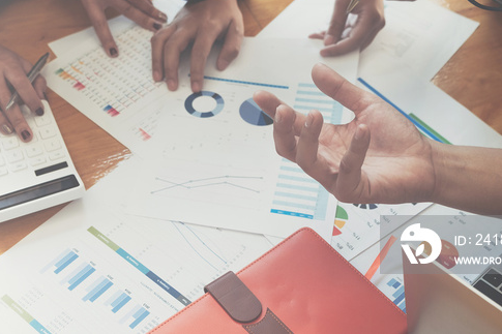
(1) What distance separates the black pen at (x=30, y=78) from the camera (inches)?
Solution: I'd say 27.4 in.
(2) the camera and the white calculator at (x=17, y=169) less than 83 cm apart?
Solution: yes
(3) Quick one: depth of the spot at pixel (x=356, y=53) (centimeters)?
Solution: The spot at pixel (x=356, y=53) sits about 72.8 cm away.
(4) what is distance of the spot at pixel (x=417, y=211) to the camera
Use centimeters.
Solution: The depth is 59.4 cm.
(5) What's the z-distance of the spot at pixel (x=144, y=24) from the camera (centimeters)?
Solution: Approximately 77.0 cm.
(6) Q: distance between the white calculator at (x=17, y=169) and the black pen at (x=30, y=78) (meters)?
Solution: 0.107 m
